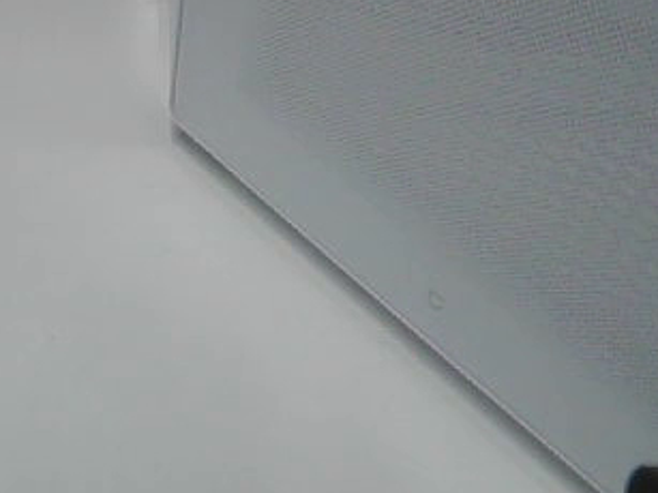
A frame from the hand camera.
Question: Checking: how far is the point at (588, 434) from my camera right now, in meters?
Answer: 0.43 m.

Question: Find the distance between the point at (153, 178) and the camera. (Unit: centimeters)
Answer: 53 cm.

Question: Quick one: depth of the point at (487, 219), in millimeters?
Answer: 415 mm.

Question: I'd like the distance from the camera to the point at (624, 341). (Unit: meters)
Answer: 0.39 m.

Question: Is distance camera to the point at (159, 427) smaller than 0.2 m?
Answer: No.

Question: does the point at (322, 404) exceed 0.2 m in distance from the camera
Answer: Yes.

